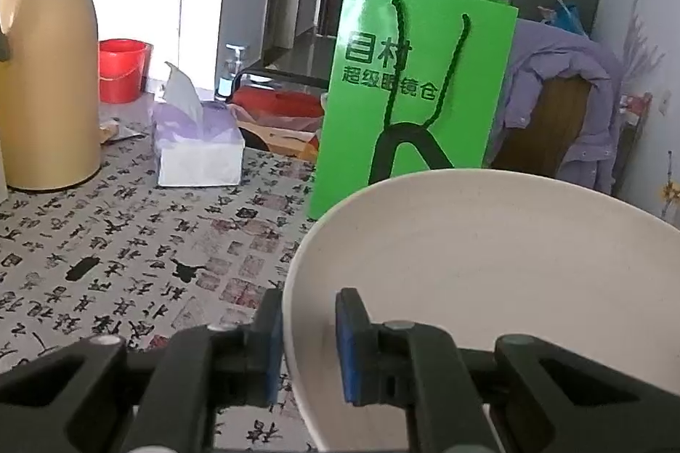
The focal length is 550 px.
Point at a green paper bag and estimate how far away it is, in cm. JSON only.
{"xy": [412, 91], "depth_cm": 56.7}
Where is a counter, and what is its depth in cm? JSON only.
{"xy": [86, 258], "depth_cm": 51.4}
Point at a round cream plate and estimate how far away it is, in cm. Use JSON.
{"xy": [536, 303], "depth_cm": 22.2}
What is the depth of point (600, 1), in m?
2.807
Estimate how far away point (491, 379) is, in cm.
9.0
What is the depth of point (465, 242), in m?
0.231
